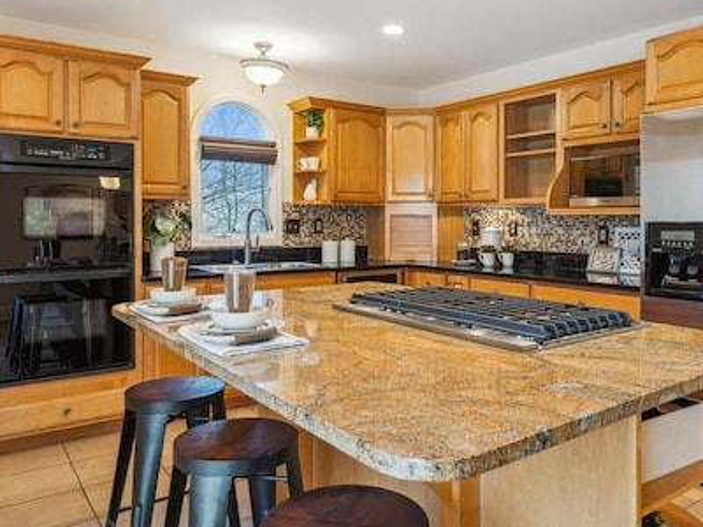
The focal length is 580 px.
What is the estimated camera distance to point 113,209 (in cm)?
372

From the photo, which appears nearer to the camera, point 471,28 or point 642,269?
point 642,269

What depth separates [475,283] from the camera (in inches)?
167

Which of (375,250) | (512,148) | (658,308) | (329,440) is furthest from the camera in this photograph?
(375,250)

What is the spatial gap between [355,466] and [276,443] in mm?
397

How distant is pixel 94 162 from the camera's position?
3.64 m

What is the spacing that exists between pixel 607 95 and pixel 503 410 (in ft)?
10.9

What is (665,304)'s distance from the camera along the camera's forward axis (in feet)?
9.67

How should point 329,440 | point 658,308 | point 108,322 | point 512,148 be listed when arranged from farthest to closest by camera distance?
1. point 512,148
2. point 108,322
3. point 658,308
4. point 329,440

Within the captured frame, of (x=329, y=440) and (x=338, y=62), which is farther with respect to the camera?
(x=338, y=62)

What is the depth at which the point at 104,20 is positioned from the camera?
12.8 feet

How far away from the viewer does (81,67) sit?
141 inches

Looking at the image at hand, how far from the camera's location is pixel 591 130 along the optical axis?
3.85m

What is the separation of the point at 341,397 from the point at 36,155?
9.98 feet

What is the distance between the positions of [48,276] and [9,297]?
8.5 inches

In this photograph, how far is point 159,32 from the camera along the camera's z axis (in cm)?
412

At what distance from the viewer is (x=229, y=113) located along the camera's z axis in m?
4.83

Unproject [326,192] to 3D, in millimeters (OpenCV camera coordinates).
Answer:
(-199, -604, 4935)

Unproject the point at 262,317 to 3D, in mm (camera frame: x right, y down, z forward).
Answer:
(-247, 151, 1715)

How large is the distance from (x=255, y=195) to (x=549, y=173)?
245 cm

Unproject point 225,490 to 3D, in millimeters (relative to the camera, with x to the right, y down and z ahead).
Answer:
(-328, 605, 1629)

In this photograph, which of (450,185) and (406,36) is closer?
(406,36)

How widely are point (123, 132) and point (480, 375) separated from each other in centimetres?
313
